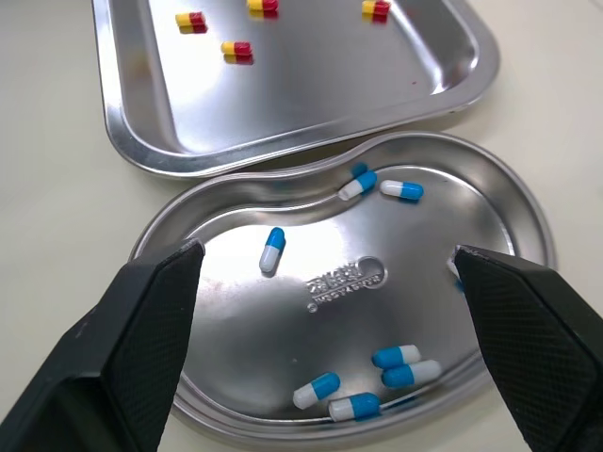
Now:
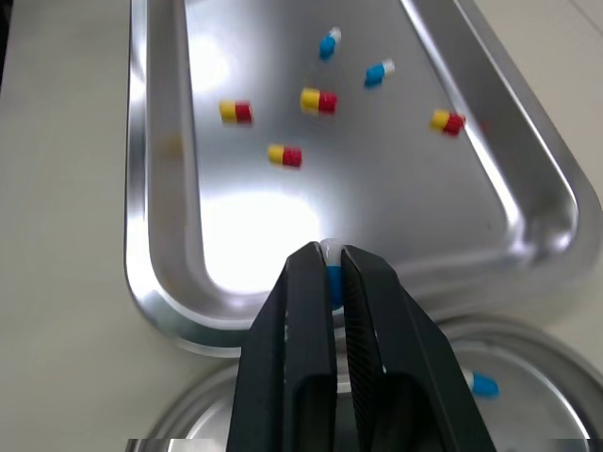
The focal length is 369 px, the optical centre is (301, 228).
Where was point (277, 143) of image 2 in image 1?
[229, 41]
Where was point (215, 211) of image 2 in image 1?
[179, 98]
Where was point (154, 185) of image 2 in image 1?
[123, 71]
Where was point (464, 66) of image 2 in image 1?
out of view
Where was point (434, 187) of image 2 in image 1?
[369, 61]
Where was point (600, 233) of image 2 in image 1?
[501, 60]
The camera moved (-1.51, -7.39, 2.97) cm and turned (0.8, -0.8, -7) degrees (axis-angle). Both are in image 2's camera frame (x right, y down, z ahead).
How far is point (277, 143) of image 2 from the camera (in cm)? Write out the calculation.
Same point in image 1: (229, 41)
Lens distortion: small
With the camera's turn undone = (229, 41) rotated by (-0.8, 0.8, 7) degrees = (258, 41)
Disparity in y = 41 - 143 = -102 px
Pixels from centre = 41 - 228 = -187 px
Depth = (focal length · move down - pixels from centre · move ahead) / disparity = (369 · (-7.39) - (-187) · 2.97) / (-102) = (-2726.91 - (-555.39)) / (-102) = -2171.52 / (-102) = 21.3 cm
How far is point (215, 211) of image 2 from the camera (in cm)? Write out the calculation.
Same point in image 1: (179, 98)
Lens distortion: small
With the camera's turn undone = (179, 98) rotated by (-0.8, 0.8, 7) degrees = (202, 91)
Disparity in y = 91 - 211 = -120 px
Pixels from centre = 91 - 228 = -137 px
Depth = (focal length · move down - pixels from centre · move ahead) / disparity = (369 · (-7.39) - (-137) · 2.97) / (-120) = (-2726.91 - (-406.89)) / (-120) = -2320.02 / (-120) = 19.3 cm
